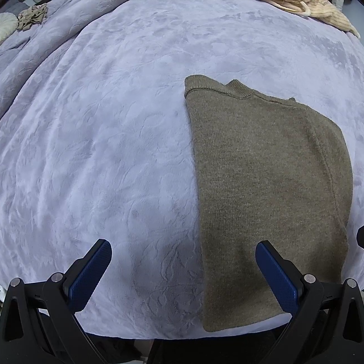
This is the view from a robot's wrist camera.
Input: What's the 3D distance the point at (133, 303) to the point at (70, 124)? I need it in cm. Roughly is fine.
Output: Roughly 27 cm.
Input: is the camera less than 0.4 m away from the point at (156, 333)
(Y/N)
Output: Y
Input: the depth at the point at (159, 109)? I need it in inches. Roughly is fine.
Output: I'd estimate 8 in.
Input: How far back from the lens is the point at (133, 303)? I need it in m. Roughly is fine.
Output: Depth: 0.17 m.
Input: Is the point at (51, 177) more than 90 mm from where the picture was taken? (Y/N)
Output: Y
